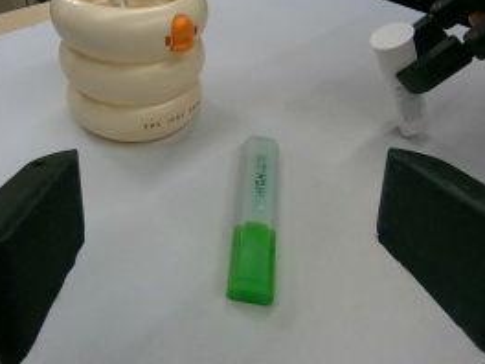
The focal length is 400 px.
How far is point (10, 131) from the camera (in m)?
0.296
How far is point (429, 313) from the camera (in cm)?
20.7
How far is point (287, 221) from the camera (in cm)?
24.8
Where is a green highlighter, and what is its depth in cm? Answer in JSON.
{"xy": [254, 217], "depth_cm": 23.2}
